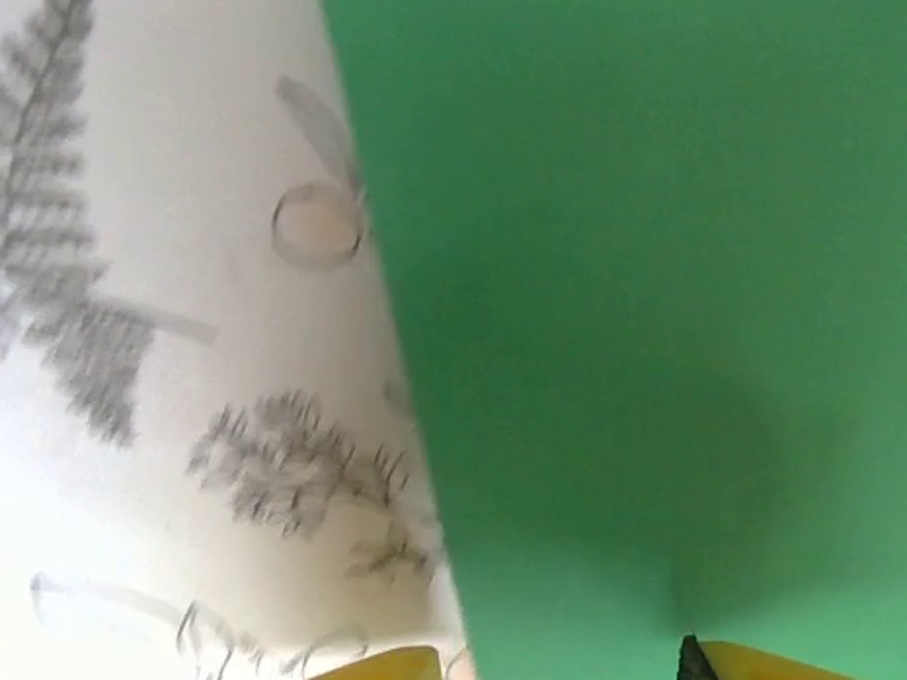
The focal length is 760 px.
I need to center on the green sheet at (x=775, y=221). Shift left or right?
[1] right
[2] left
1
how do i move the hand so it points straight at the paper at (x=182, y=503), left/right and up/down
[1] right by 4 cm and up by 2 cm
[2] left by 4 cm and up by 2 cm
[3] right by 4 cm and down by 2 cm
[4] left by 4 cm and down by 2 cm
2
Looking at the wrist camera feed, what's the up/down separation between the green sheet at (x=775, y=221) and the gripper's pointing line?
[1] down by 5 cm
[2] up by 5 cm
2
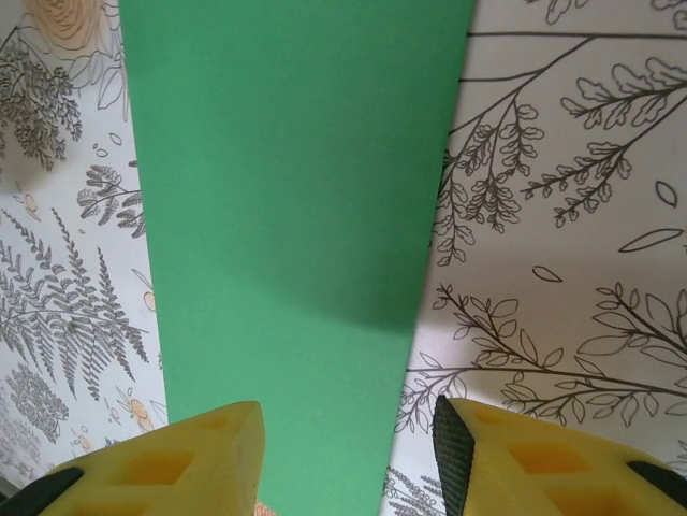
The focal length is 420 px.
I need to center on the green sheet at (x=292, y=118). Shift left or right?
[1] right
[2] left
2
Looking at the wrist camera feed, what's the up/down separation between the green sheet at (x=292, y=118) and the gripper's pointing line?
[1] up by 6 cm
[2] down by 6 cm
1
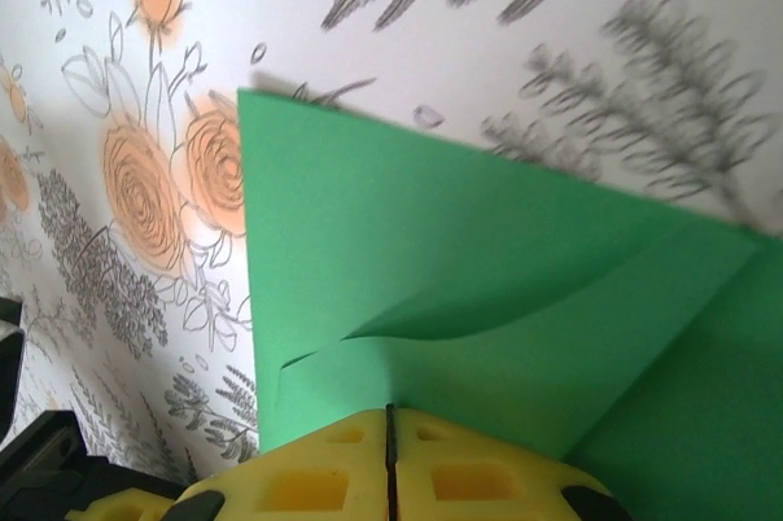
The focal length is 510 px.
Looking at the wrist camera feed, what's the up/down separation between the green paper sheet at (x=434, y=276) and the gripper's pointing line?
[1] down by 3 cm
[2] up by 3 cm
2
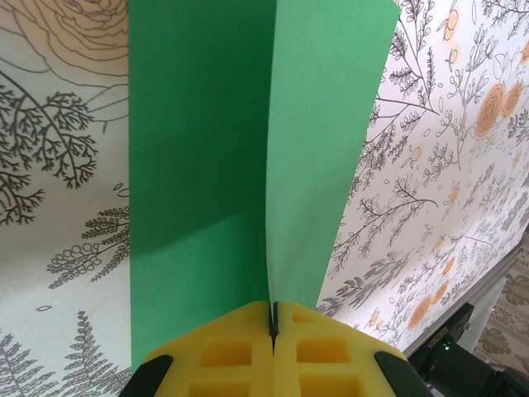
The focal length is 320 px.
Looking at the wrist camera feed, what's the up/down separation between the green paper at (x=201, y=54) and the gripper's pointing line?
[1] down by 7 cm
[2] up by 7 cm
2
